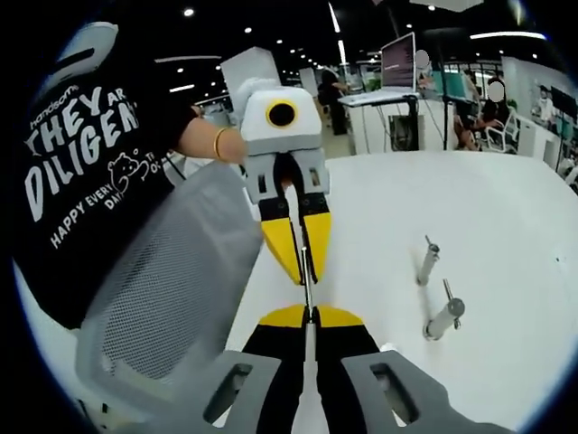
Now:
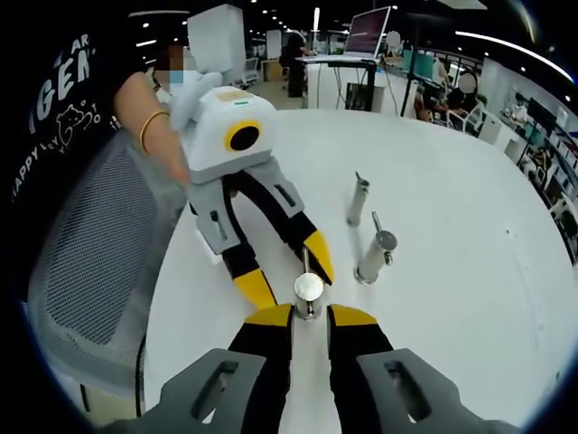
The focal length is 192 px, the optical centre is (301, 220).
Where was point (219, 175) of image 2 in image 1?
moved
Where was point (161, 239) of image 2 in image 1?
[227, 293]
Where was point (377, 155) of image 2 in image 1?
[437, 202]
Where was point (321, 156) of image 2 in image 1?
[385, 211]
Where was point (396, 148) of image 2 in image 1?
[453, 191]
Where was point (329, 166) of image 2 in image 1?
[394, 222]
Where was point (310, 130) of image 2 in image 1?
[369, 181]
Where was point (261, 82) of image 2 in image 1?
hidden
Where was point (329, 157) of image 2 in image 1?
[393, 211]
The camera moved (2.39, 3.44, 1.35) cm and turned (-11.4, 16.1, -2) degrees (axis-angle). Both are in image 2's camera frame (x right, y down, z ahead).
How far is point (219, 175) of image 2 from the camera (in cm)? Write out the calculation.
Same point in image 1: it moved, so can't triangulate
Depth by eye ≈ 14.3 cm
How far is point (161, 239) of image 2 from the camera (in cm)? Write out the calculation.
Same point in image 1: (227, 293)
Lens distortion: too large to triangulate
Depth by eye ≈ 27.2 cm
